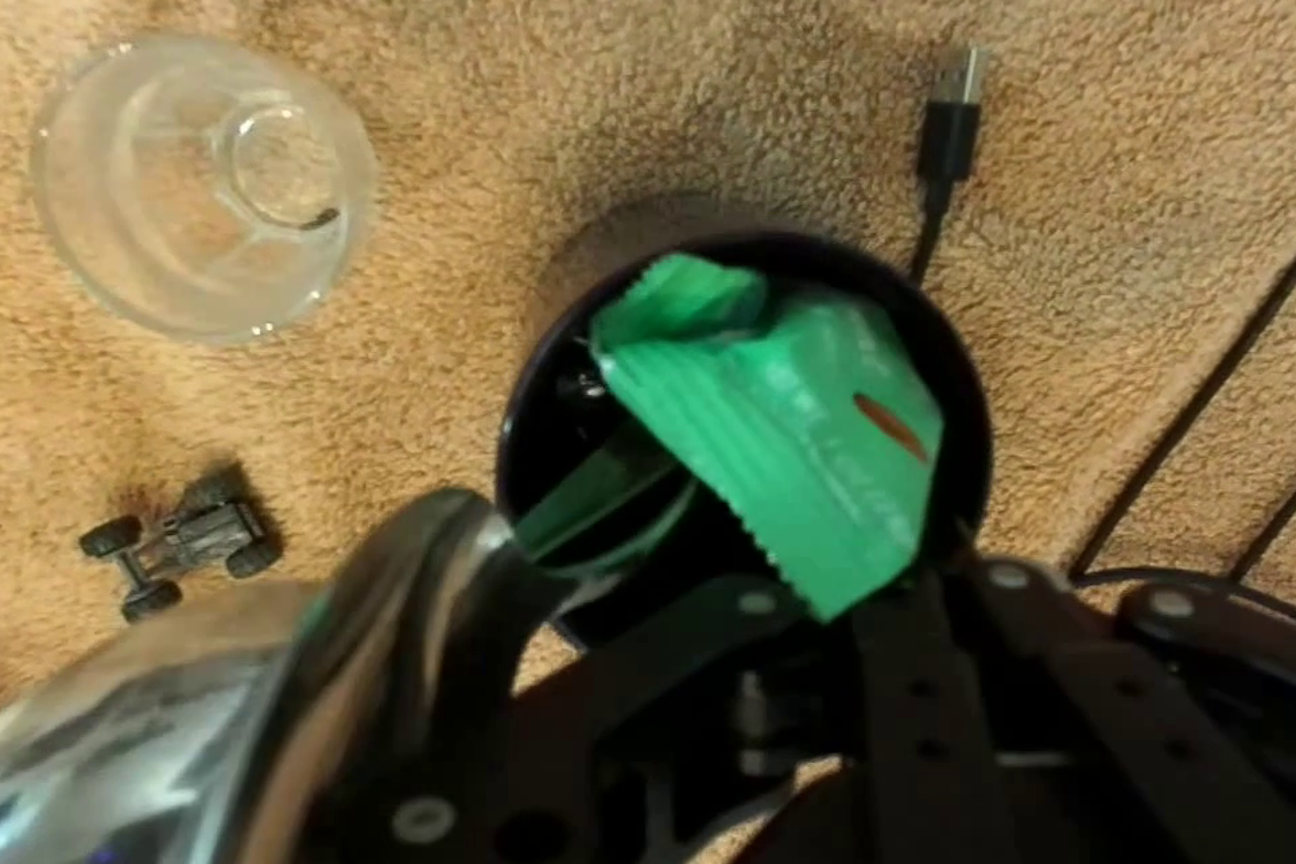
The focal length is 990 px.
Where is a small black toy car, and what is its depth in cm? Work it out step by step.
Pixel: (198, 534)
Edge pixels: (124, 575), (259, 510)
Size in pixels = √((259 - 124)² + (575 - 510)²) = 150 px
Physical size ≈ 3.4 cm
Distance from the camera = focal length · physical size / size in pixels = 990 · 3.4 / 150 = 22.4 cm
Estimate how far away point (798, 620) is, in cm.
11.9
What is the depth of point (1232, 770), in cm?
8.5
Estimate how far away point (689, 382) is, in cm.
14.1
